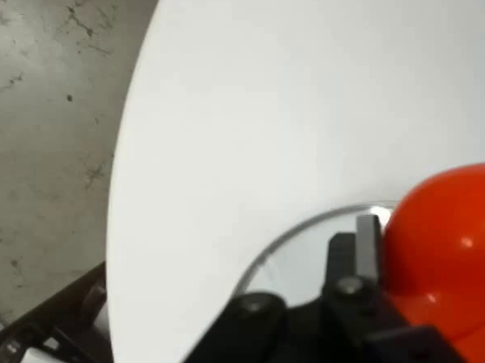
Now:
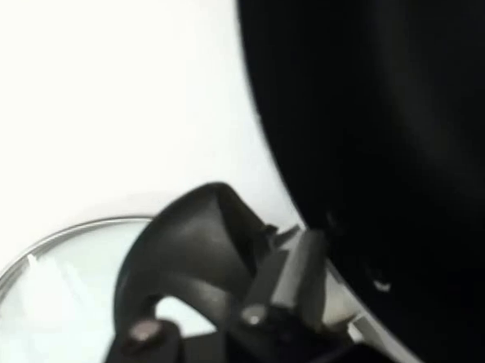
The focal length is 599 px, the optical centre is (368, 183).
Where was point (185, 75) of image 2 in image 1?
[456, 98]
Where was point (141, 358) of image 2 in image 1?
on the gripper
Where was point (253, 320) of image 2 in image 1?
on the gripper
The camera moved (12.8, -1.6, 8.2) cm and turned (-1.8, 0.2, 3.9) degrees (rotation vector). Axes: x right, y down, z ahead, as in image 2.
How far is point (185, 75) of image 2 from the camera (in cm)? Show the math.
Same point in image 1: (456, 98)
Lens distortion: small
With the camera's turn undone = (456, 98) rotated by (1.8, -0.2, -3.9) degrees = (448, 73)
Parallax in x = 448 − 185 = 263 px
Pixels from centre = 448 − 368 = 80 px
Depth = (focal length × move right − pixels from centre × move ahead) ÷ parallax = (599 × 12.8 − 80 × 8.2) ÷ 263 = (7667.2 − 656) ÷ 263 = 7011.2 ÷ 263 = 26.7 cm
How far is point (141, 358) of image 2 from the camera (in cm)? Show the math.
Same point in image 1: it moves with the camera, so can't triangulate
Estimated depth ≈ 10.1 cm
